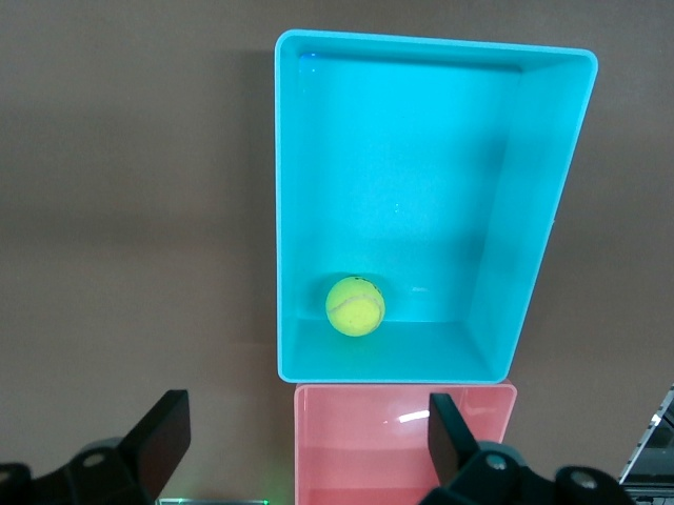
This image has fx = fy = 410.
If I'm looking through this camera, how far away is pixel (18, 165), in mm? 407 mm.
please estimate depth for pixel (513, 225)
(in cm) 41 cm.
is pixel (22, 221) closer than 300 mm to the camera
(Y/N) N.
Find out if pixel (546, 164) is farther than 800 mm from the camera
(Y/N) N.
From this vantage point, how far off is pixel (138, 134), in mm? 400 mm.
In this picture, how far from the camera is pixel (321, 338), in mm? 475 mm.
